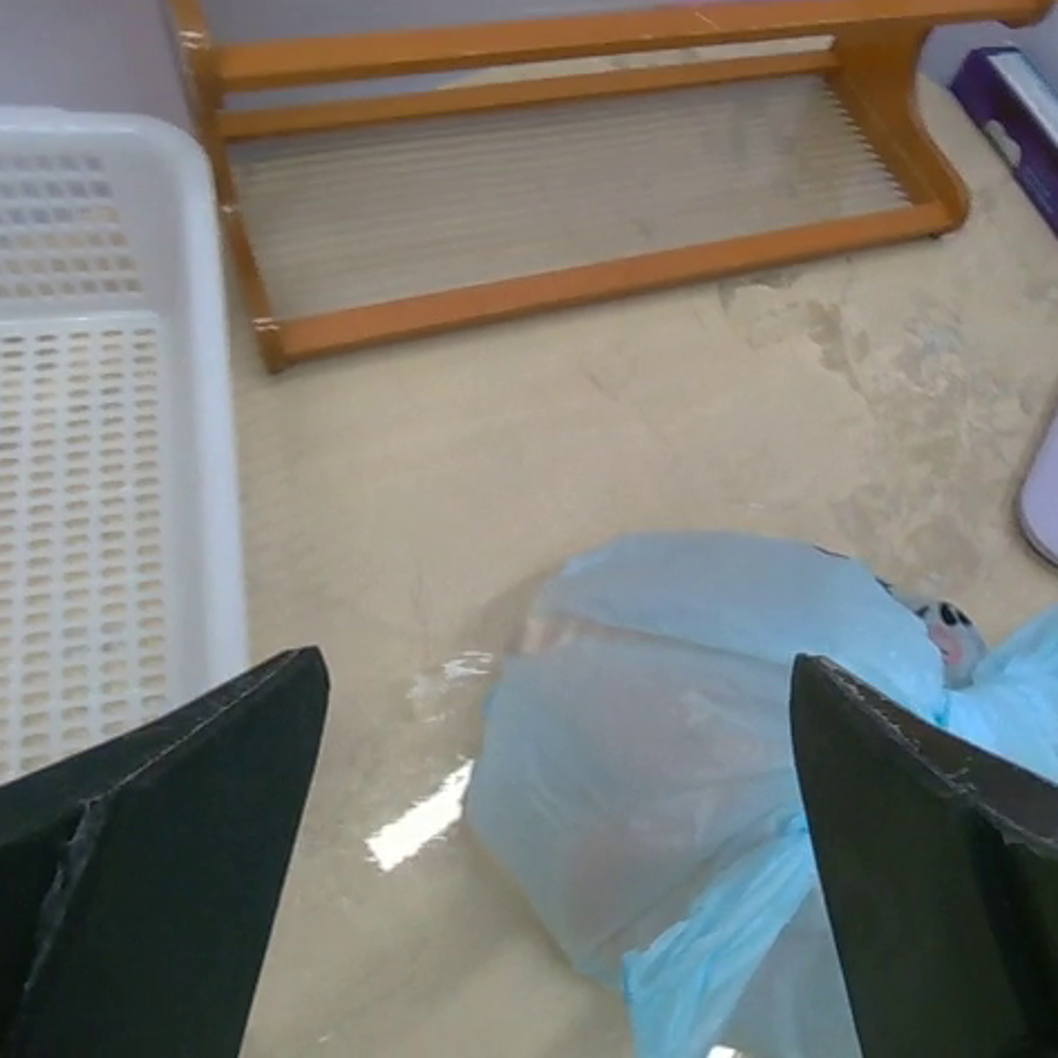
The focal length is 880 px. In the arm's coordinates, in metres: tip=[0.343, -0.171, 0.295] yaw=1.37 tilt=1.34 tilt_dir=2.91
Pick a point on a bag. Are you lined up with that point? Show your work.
Bag: pixel (636, 799)
Where the gripper would land if it went straight down: (483, 875)
Error right in the image: about 0.049 m
Error up in the image: about 0.014 m
Image right, in the arm's axes = (cos(yaw), sin(yaw)) = (cos(1.37), sin(1.37)) = (0.199, 0.980)
Image up, in the arm's axes = (-sin(yaw), cos(yaw)) = (-0.980, 0.199)
Move = error right * image right + error up * image up = 0.049 * (0.199, 0.980) + 0.014 * (-0.980, 0.199) = (-0.004, 0.051) m
Target = tip + move = (0.343, -0.171) + (-0.004, 0.051) = (0.339, -0.120) m
Distance to move = sqrt((-0.004)^2 + 0.051^2) = 0.051 m
Lined up (within 0.02 m)? 0.051 >= 0.02, so no
